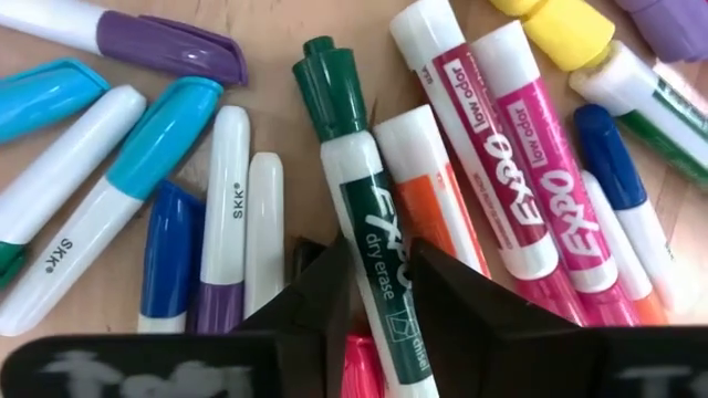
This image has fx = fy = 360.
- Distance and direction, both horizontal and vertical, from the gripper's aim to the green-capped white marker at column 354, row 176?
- Left by 1.0 cm, up by 2.7 cm
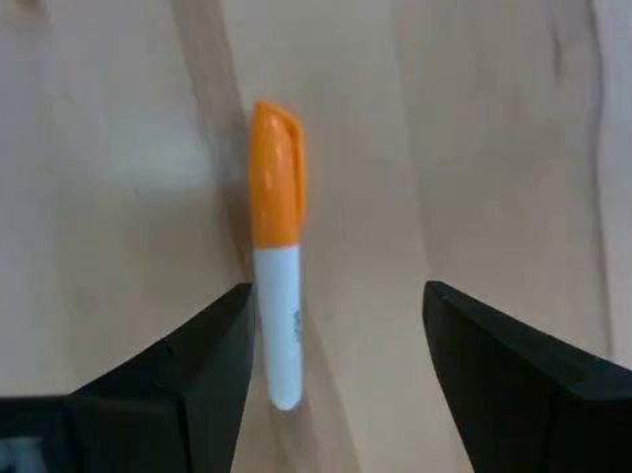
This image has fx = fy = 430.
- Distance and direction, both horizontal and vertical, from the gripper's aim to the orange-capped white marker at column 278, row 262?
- Left by 1.8 cm, up by 0.8 cm
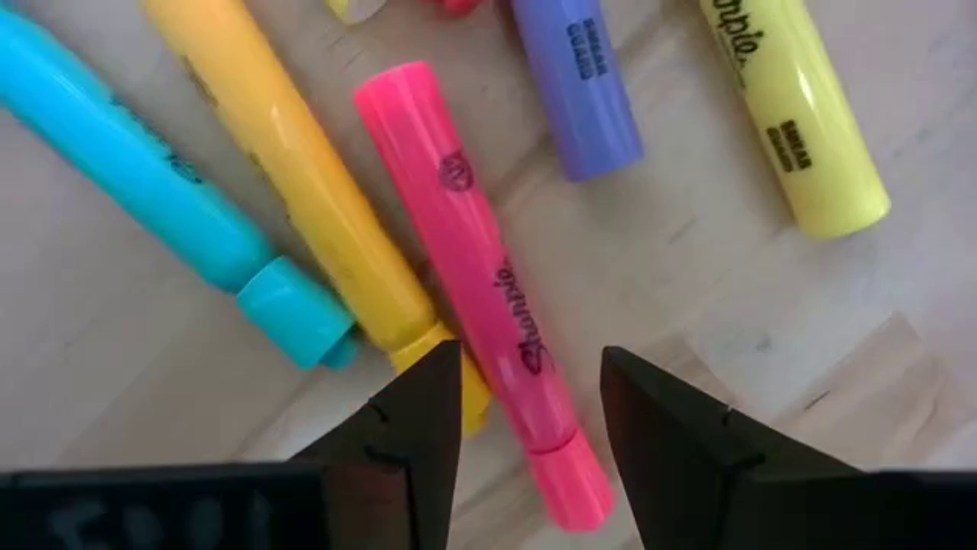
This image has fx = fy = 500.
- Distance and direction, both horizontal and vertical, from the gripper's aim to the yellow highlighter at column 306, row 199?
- Left by 5.0 cm, up by 3.6 cm
